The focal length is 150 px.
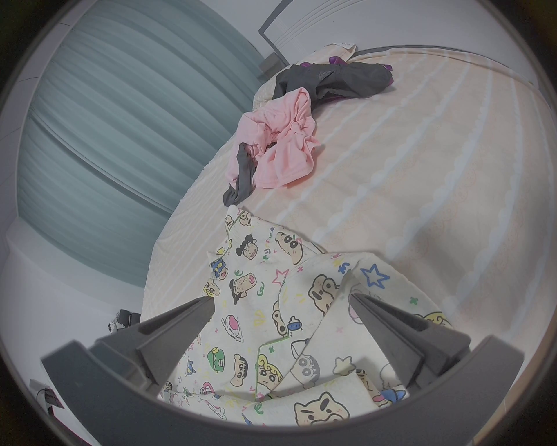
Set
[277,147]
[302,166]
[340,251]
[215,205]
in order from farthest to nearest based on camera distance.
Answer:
[215,205] → [277,147] → [302,166] → [340,251]

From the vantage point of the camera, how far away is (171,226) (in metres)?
0.909

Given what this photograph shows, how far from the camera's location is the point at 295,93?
28.9cm

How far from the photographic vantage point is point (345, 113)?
275 millimetres

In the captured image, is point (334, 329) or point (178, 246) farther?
point (178, 246)

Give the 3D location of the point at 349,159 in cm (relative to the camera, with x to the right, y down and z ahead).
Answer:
(11.5, -10.2, 21.6)

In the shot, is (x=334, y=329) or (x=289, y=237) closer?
(x=334, y=329)

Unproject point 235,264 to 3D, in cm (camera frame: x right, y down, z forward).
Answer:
(-7.7, 7.7, 26.4)

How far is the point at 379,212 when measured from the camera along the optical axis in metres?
0.155

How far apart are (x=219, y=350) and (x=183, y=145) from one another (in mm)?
1486

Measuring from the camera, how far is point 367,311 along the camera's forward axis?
0.067 metres

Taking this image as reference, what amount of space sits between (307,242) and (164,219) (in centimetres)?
175.6

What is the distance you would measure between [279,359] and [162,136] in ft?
5.255

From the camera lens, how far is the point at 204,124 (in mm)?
1092

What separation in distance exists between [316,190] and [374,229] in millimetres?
110

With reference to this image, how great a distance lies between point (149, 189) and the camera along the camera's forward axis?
117.7 cm

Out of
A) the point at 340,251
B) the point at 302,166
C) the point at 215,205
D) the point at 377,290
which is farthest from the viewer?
the point at 215,205

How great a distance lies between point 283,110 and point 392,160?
0.930 ft

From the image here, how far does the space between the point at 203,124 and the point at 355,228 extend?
57.75 inches

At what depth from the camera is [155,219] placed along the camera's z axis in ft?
4.427

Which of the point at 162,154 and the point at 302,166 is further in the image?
the point at 162,154

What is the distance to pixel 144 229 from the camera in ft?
4.416

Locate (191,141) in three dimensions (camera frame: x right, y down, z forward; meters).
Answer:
(-0.772, -0.724, 1.124)
